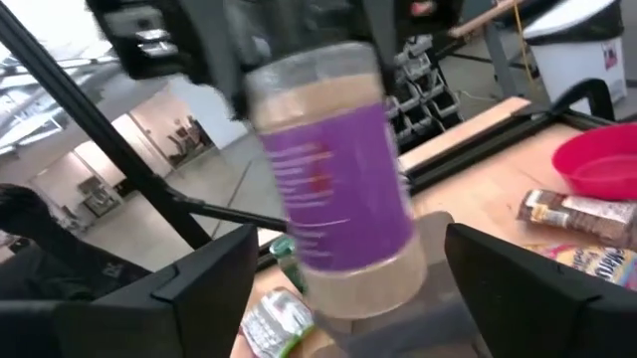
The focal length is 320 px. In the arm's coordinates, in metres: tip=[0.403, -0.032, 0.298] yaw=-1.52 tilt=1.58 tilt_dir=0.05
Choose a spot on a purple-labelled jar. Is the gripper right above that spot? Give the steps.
Purple-labelled jar: at (333, 174)
Spot straight below the gripper: (351, 235)
Gap right in the image ≈ 0.005 m (as if seen from straight overhead; perspective puts the point's pixel left of the landing spot)
Gap up in the image ≈ 0.001 m
Image right, in the arm's axes = (cos(yaw), sin(yaw)) = (cos(-1.52), sin(-1.52)) = (0.051, -0.999)
Image up, in the arm's axes = (-sin(yaw), cos(yaw)) = (0.999, 0.051)
Move = gap right × image right + gap up × image up = 0.005 × (0.051, -0.999) + 0.001 × (0.999, 0.051) = (0.001, -0.005) m
Goal = tip + move = (0.403, -0.032) + (0.001, -0.005) = (0.404, -0.037) m
Distance to move = √(0.001² + (-0.005)²) = 0.005 m
Lined up (within 0.02 m)? 0.005 < 0.02, so yes
